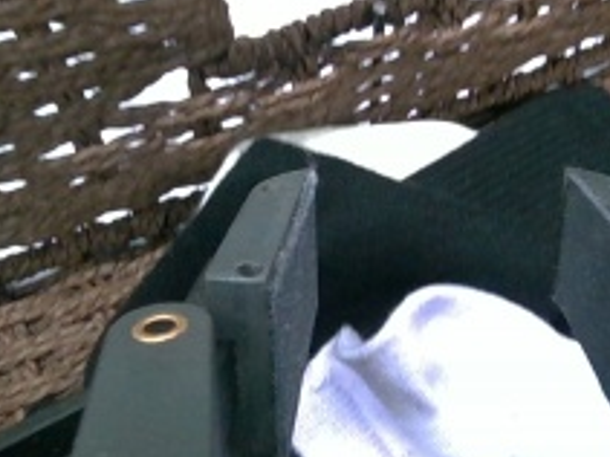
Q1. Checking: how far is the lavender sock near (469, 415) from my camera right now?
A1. Roughly 12.8 cm.

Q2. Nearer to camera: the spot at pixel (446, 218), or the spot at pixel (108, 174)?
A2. The spot at pixel (446, 218).

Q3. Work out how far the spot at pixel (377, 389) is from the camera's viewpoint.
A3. Roughly 13.3 cm.

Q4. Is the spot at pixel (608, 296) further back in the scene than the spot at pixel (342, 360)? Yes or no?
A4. No.

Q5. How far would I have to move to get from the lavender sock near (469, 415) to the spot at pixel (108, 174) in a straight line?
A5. Roughly 11.1 cm.

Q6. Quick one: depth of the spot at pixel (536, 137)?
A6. Roughly 17.8 cm.

